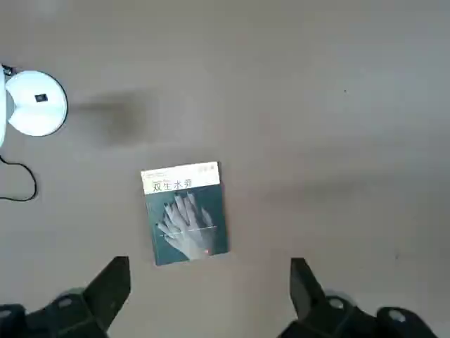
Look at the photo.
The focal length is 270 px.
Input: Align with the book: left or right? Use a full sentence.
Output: For alignment with the book, the direction of travel is left.
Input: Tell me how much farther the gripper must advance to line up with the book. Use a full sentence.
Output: Looking down the gripper's axis, the fingertips are behind the book by 43.3 centimeters.
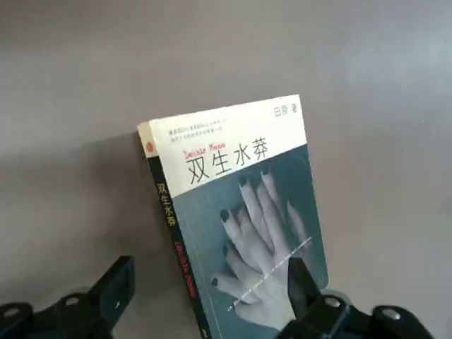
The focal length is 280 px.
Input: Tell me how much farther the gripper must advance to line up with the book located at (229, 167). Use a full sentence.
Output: Looking down the gripper's axis, the fingertips are behind the book by 6.1 centimeters.
